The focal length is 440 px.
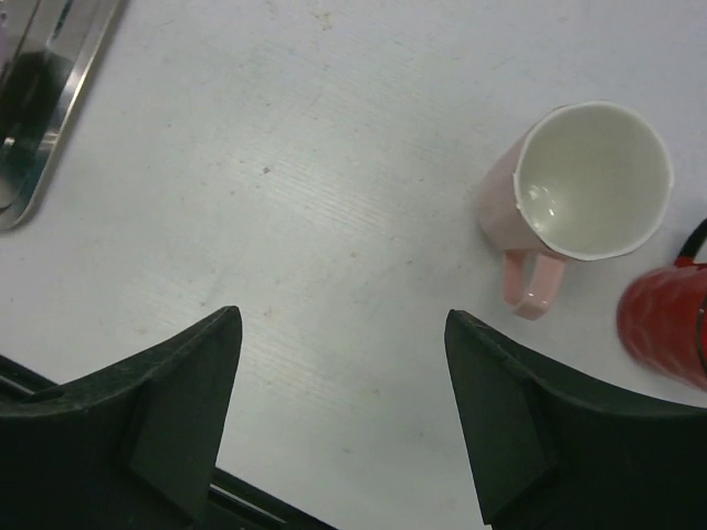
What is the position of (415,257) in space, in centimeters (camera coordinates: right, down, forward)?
(4.9, -0.4, 33.2)

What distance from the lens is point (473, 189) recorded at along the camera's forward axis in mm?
332

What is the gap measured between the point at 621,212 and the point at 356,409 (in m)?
0.221

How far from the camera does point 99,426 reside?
6.4cm

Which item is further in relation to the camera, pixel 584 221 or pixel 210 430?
pixel 584 221

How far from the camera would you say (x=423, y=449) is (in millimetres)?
327

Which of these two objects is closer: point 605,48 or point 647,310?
point 647,310

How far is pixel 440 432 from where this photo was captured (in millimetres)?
328

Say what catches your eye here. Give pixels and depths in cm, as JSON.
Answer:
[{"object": "pink mug", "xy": [580, 181], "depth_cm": 28.5}]

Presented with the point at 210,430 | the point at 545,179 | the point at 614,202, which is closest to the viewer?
the point at 210,430

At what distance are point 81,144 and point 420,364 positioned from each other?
1.037 feet

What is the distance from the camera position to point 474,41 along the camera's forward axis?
336mm

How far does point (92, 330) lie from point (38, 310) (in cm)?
4.6

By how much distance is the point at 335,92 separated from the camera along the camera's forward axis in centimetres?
33.7

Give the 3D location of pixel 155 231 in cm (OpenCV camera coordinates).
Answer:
(-15.2, -2.5, 33.6)

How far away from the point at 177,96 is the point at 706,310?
15.18 inches

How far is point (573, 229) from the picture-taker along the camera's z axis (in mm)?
301

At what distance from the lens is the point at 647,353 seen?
0.980ft
